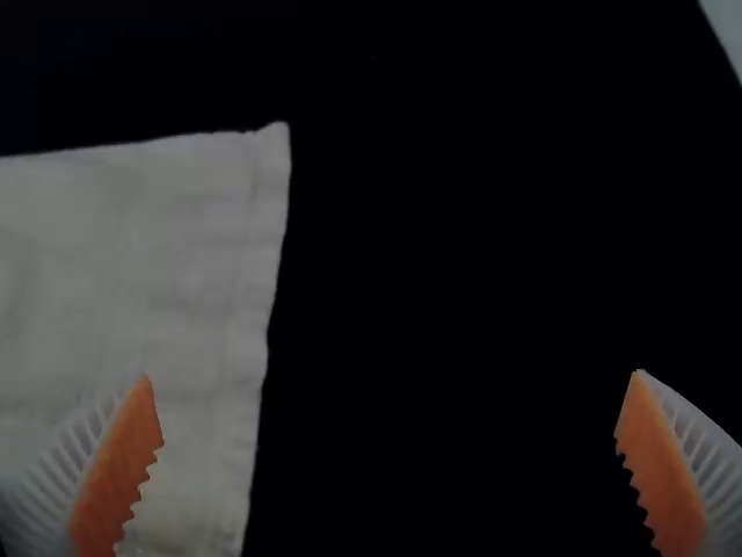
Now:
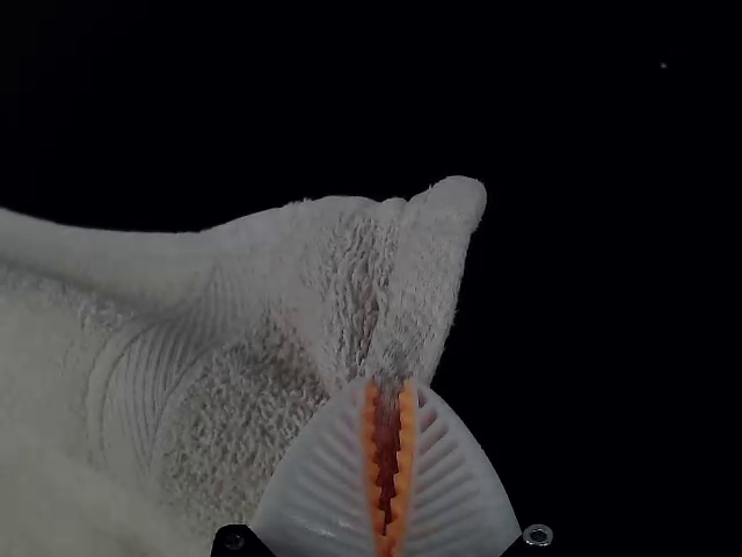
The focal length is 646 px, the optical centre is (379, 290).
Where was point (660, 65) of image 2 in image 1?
[375, 46]
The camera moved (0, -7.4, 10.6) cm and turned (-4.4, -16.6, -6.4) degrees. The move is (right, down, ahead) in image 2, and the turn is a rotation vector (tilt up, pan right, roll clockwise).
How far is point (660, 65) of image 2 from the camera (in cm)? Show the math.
Match in image 1: (375, 46)
Lens distortion: too large to triangulate
Depth ~ 22.8 cm
